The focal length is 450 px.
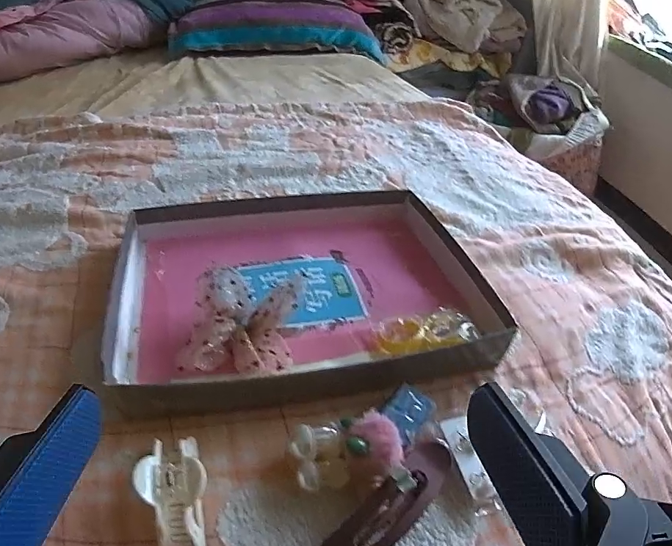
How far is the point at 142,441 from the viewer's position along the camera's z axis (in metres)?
0.265

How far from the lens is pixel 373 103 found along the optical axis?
31.77 inches

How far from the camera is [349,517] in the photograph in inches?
9.28

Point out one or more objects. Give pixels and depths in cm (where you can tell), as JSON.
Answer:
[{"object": "pink pom-pom tie", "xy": [382, 434]}, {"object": "blue card", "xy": [407, 405], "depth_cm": 29.6}, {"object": "dotted bow", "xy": [242, 324], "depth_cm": 33.1}, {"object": "shallow box tray", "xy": [452, 251], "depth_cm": 42.6}, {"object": "brown snap clip", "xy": [385, 515], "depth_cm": 23.9}]

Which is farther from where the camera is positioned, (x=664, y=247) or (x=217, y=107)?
(x=664, y=247)

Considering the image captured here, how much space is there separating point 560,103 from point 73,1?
1664mm

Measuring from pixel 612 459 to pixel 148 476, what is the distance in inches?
13.22

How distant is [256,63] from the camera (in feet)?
3.521

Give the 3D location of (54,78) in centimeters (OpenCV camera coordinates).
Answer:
(-74.0, -52.7, 95.9)

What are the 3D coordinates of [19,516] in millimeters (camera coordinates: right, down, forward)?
(-56, 46, 59)

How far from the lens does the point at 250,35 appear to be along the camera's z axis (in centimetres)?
110.8

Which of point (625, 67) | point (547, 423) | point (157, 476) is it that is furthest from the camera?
point (625, 67)

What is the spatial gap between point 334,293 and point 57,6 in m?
1.268

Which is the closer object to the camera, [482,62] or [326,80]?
[326,80]

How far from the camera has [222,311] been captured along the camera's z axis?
1.090ft

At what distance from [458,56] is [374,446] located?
1809 mm

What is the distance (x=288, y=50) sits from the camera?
116.3 cm

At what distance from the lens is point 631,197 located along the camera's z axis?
1.588 meters
